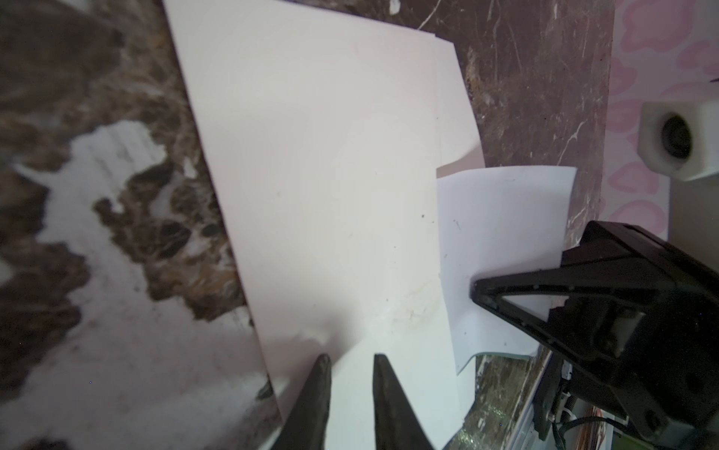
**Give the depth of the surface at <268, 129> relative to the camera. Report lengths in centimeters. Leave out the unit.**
7.6

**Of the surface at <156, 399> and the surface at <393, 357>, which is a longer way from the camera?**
surface at <393, 357>

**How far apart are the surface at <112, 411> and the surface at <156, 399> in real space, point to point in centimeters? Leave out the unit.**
0.8

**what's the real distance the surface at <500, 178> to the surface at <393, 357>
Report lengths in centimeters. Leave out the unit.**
11.0

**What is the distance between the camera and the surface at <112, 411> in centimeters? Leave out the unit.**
6.0

